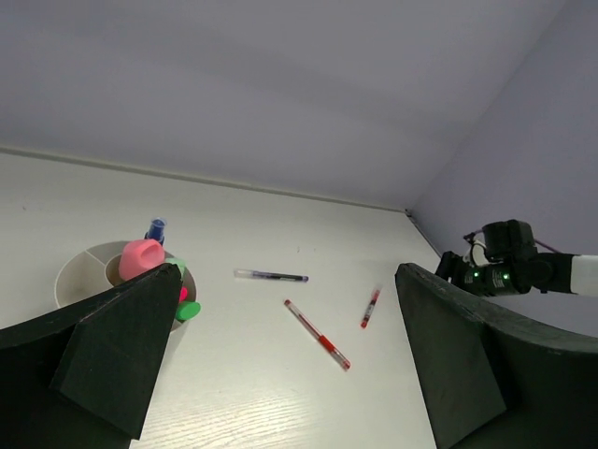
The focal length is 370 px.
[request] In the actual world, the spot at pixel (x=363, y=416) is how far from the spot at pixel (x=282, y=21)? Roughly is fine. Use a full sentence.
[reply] The Euclidean distance from the spot at pixel (x=363, y=416) to the spot at pixel (x=282, y=21) measures 67 centimetres.
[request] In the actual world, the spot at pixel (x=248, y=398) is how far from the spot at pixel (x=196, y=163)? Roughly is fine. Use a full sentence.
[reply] The Euclidean distance from the spot at pixel (x=248, y=398) to the spot at pixel (x=196, y=163) measures 52 centimetres.
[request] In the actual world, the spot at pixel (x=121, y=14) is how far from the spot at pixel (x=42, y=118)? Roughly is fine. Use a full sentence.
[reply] The Euclidean distance from the spot at pixel (x=121, y=14) to the spot at pixel (x=42, y=118) measures 23 centimetres.
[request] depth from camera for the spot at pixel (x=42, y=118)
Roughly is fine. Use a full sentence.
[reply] From the lens, the spot at pixel (x=42, y=118) is about 63 centimetres away.
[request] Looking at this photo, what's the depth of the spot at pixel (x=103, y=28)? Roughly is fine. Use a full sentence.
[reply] Measured from the camera, the spot at pixel (x=103, y=28) is 58 centimetres away.
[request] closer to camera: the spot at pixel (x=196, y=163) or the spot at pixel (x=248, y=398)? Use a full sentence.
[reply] Comparing the spot at pixel (x=196, y=163) and the spot at pixel (x=248, y=398), the smaller distance from the camera belongs to the spot at pixel (x=248, y=398).
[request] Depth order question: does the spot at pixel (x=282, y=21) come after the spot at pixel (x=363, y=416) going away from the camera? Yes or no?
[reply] yes
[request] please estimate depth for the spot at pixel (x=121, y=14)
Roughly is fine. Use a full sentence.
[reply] The spot at pixel (x=121, y=14) is at a depth of 57 centimetres.
